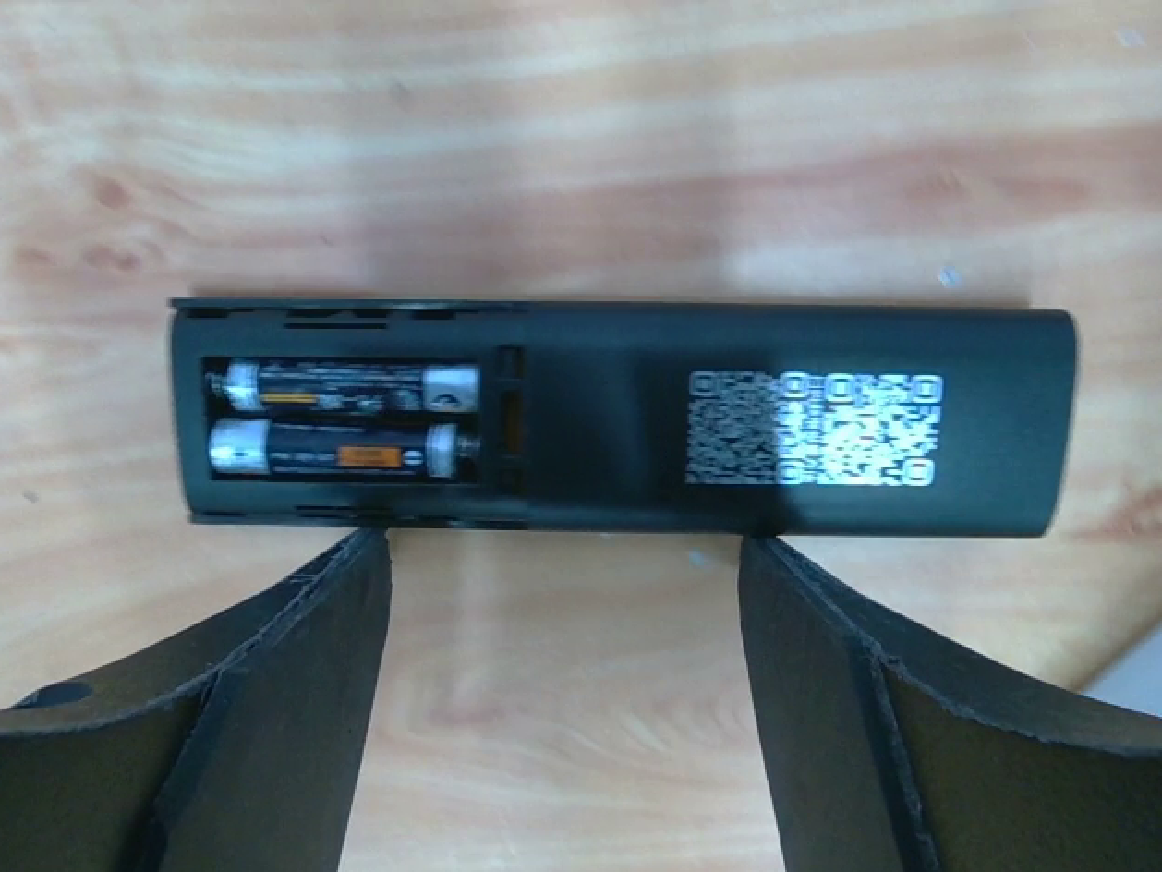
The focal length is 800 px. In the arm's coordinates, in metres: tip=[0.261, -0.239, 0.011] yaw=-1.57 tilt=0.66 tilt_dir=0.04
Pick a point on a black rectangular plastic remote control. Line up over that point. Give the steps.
Black rectangular plastic remote control: at (612, 418)
Where the gripper would land: (563, 539)
Error right in the image ≈ 0.008 m
Error up in the image ≈ 0.027 m
Image right, in the arm's axes = (cos(yaw), sin(yaw)) = (cos(-1.57), sin(-1.57)) = (0.001, -1.000)
Image up, in the arm's axes = (-sin(yaw), cos(yaw)) = (1.000, 0.001)
Move = error right × image right + error up × image up = 0.008 × (0.001, -1.000) + 0.027 × (1.000, 0.001) = (0.027, -0.008) m
Target = tip + move = (0.261, -0.239) + (0.027, -0.008) = (0.288, -0.247) m
Distance to move = √(0.027² + (-0.008)²) = 0.028 m
Lined up to begin with (within 0.02 m)? 0.028 ≥ 0.02, so no
